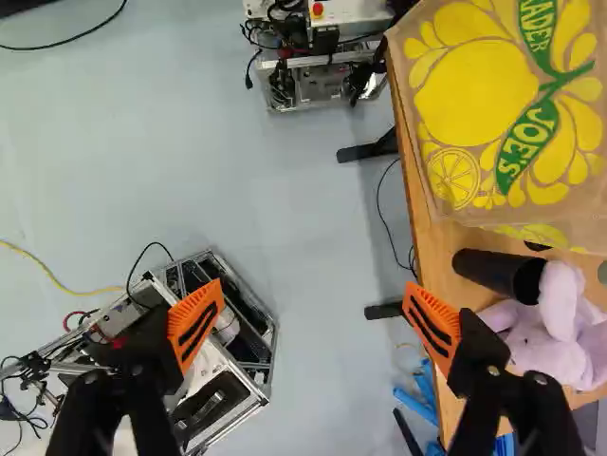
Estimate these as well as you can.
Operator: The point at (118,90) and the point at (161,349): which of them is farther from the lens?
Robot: the point at (118,90)
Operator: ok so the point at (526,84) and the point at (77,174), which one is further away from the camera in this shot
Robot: the point at (77,174)
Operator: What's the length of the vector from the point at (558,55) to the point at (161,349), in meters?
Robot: approx. 0.534 m
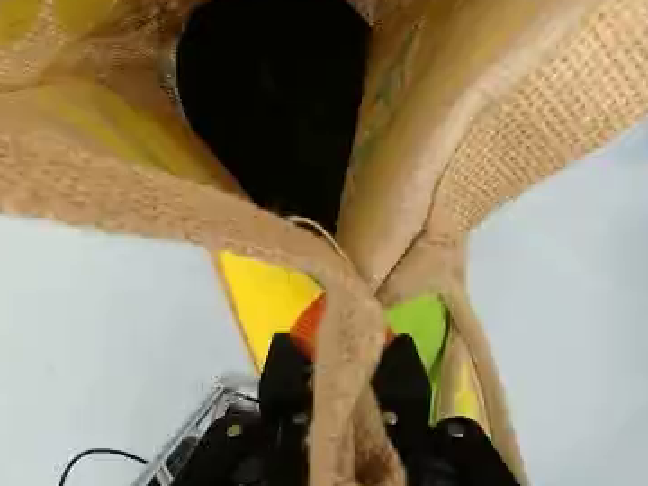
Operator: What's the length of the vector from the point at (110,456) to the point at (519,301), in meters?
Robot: approx. 1.032 m
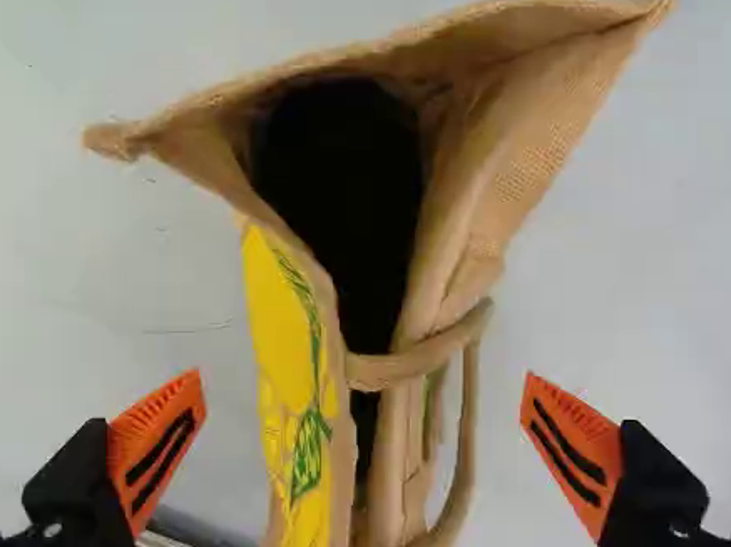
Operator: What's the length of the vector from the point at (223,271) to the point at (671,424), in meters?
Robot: approx. 0.604 m
